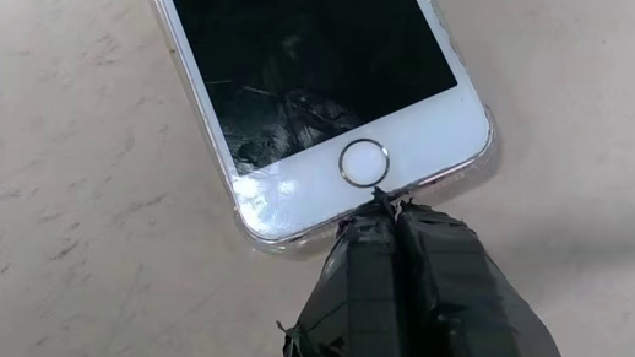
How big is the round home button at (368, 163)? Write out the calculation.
True size ≈ 1.1 cm
Edge pixels: (340, 163), (389, 163)
Apparent size = 389 − 340 = 49 px
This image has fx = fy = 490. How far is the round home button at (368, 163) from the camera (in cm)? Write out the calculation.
Distance = focal length × true size ÷ apparent size = 490 × 1.1 ÷ 49 = 11.0 cm
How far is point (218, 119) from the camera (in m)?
0.107
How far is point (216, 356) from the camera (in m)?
0.107
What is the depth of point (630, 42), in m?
0.116
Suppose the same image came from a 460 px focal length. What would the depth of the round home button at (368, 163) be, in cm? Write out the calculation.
Distance = focal length × true size ÷ apparent size = 460 × 1.1 ÷ 49 = 10.3 cm
